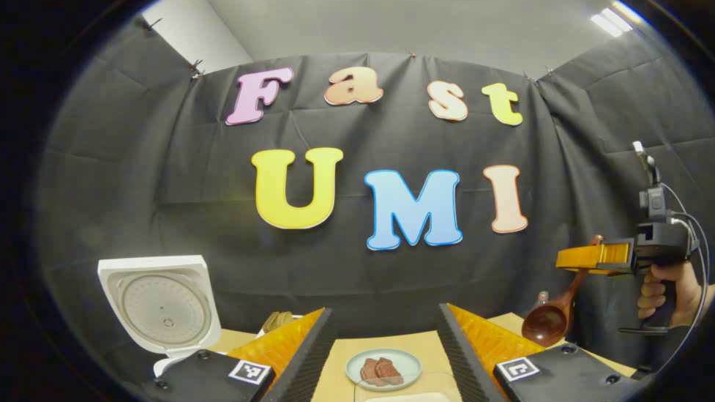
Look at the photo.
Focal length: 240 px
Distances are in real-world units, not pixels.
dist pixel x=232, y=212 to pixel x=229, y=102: 61.5 cm.
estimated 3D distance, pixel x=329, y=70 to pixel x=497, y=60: 228.7 cm.
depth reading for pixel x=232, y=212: 83.0 cm.
